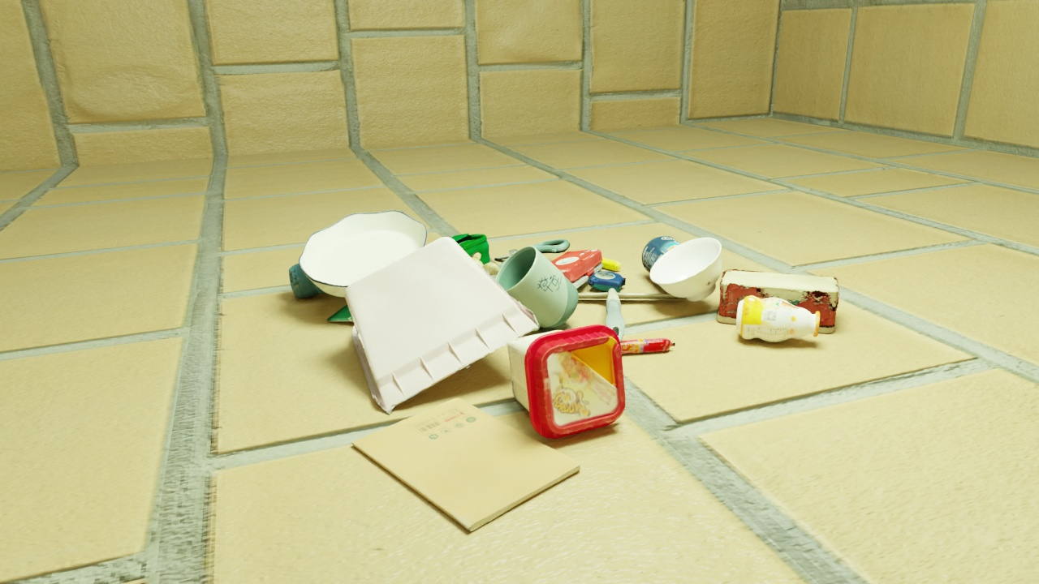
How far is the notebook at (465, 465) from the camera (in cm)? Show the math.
Opposite edges: (353, 442), (579, 469)
True size ≈ 23.8 cm
Size in pixels = √((579 - 353)² + (469 - 442)²) = 228 px
Focal length ≈ 740 px
Distance = focal length × true size / size in pixels = 740 × 23.8 / 228 = 77.2 cm
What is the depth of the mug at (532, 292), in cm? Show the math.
Opposite edges: (510, 255), (569, 318)
True size ≈ 12.6 cm
Size in pixels = √((569 - 510)² + (318 - 255)²) = 86 px
Distance = focal length × true size / size in pixels = 740 × 12.6 / 86 = 108.4 cm
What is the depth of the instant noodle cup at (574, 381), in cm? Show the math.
Opposite edges: (510, 380), (624, 380)
True size ≈ 13.0 cm
Size in pixels = 624 - 510 = 114 px
Distance = focal length × true size / size in pixels = 740 × 13.0 / 114 = 84.4 cm
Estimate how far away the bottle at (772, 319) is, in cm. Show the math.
Opposite edges: (736, 316), (819, 324)
True size ≈ 11.7 cm
Size in pixels = √((819 - 736)² + (324 - 316)²) = 83 px
Distance = focal length × true size / size in pixels = 740 × 11.7 / 83 = 104.3 cm
